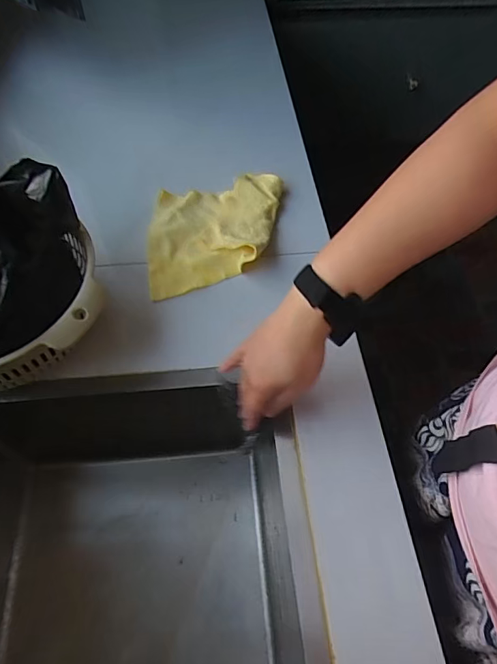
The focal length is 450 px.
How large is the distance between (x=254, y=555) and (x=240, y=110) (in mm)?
904

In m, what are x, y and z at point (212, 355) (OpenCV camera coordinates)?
(-0.047, 0.030, 0.588)

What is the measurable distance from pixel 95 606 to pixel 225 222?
573 millimetres

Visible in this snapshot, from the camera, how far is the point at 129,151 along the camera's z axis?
40.95 inches

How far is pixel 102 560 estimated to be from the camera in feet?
2.12

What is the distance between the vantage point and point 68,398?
51.9 cm

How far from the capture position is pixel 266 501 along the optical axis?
0.62 metres

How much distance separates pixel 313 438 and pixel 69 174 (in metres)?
0.90

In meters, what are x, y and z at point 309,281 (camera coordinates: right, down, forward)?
(0.056, -0.046, 0.414)

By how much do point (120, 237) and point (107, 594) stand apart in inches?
34.77

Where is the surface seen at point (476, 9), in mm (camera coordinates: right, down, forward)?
(661, -932, 1312)

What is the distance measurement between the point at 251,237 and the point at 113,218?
0.69 meters

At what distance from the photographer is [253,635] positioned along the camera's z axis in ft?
1.87

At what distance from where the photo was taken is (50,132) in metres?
0.98

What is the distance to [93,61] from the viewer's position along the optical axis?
0.84 metres

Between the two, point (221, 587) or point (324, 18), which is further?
point (324, 18)

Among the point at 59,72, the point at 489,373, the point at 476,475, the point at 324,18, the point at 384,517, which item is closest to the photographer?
the point at 476,475

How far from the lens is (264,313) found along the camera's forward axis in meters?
0.61

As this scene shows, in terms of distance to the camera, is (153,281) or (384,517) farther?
(153,281)

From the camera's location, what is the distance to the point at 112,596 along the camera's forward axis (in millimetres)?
632

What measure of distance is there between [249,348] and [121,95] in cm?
71.4

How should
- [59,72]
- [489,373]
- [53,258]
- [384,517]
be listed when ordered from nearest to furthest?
[489,373] → [384,517] → [53,258] → [59,72]
